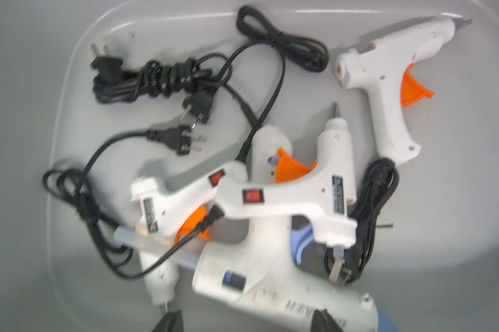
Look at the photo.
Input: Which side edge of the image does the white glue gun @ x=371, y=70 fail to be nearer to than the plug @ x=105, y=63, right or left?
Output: left
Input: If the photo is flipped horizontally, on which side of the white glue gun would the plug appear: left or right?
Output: right
